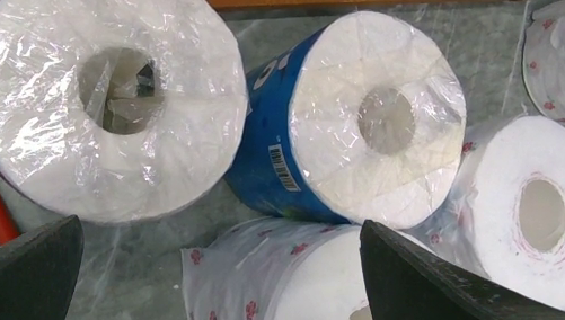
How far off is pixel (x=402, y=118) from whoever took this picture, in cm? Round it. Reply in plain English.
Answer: Measured from the camera, pixel (x=402, y=118) is 25cm away.
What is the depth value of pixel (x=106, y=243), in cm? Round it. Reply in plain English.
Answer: The z-distance from the camera to pixel (x=106, y=243) is 28cm.
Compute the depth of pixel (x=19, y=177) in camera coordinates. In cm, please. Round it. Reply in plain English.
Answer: Seen from the camera, pixel (x=19, y=177) lies at a depth of 17cm.
